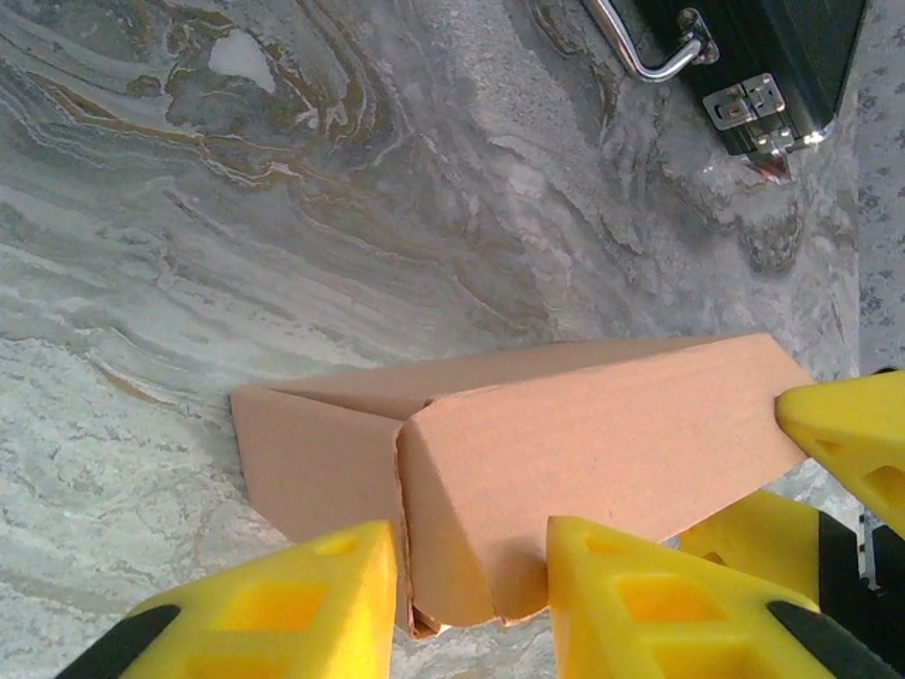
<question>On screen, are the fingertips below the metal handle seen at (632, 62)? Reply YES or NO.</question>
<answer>YES.</answer>
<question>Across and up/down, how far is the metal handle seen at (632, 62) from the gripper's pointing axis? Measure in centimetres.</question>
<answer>Right 9.2 centimetres, then up 7.9 centimetres.</answer>
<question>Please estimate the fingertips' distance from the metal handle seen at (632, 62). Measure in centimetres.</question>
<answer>approx 30.1 centimetres</answer>
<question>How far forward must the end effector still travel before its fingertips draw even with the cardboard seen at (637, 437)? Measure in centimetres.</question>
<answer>Approx. 3.4 centimetres.</answer>
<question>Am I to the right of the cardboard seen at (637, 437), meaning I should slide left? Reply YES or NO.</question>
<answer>NO.</answer>
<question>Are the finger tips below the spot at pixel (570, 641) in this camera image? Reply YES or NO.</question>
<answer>NO.</answer>
